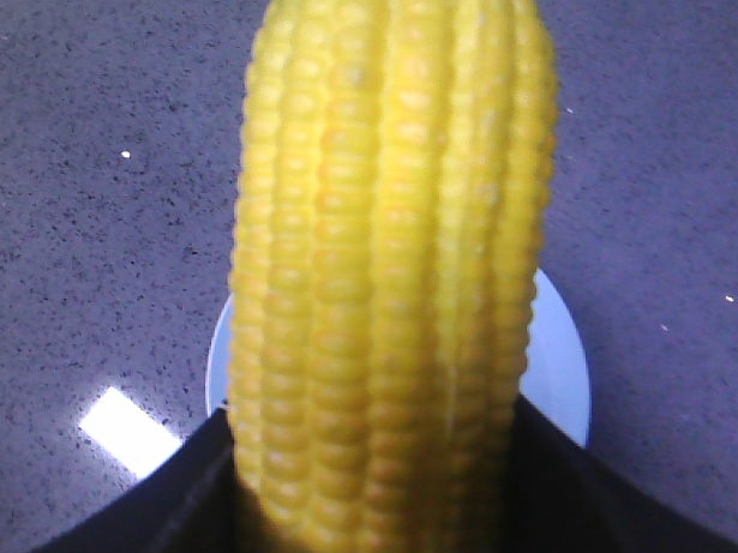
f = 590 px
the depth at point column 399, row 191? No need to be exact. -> 3 inches
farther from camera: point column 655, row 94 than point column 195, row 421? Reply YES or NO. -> YES
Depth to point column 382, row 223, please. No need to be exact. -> 3 inches
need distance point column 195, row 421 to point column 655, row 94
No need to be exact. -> 13 inches
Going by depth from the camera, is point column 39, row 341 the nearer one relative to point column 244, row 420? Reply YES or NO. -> NO
